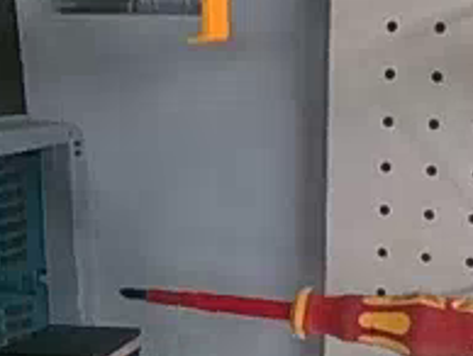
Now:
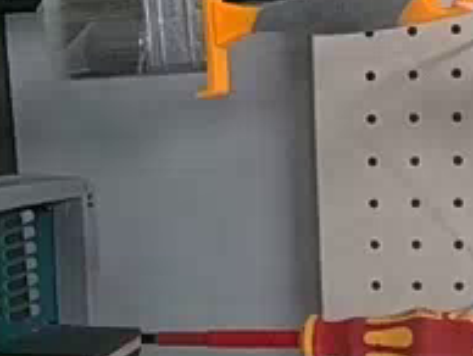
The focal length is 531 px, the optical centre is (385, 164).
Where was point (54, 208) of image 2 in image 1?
[42, 154]
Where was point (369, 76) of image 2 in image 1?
[390, 26]
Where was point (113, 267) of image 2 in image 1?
[118, 206]
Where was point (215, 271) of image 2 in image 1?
[220, 221]
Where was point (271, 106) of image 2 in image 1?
[284, 50]
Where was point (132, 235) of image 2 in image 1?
[138, 176]
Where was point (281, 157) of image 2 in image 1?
[292, 107]
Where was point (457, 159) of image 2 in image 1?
out of view
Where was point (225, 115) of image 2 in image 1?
[235, 58]
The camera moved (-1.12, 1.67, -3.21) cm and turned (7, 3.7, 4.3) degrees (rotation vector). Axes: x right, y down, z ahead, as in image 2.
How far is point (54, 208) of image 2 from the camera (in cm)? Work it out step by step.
Same point in image 1: (42, 154)
Lens distortion: small
Without the rotation = (42, 154) rotated by (-7, -3.7, -4.3) degrees = (-9, 249)
Shift in x = -9 - 54 = -63 px
Pixels from centre = -9 - 385 = -394 px
Depth = (focal length × move right - pixels from centre × move ahead) / shift = (531 × (-1.12) - (-394) × (-3.21)) / (-63) = (-594.72 - 1264.74) / (-63) = -1859.46 / (-63) = 29.5 cm
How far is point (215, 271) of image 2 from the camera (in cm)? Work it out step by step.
Same point in image 1: (220, 221)
Lens distortion: small
Without the rotation = (220, 221) rotated by (-7, -3.7, -4.3) degrees = (185, 304)
Shift in y = 304 - 271 = 33 px
Pixels from centre = 304 - 164 = 140 px
Depth = (focal length × move down - pixels from centre × move ahead) / shift = (531 × 1.67 - 140 × (-3.21)) / 33 = (886.77 - (-449.4)) / 33 = 1336.17 / 33 = 40.5 cm
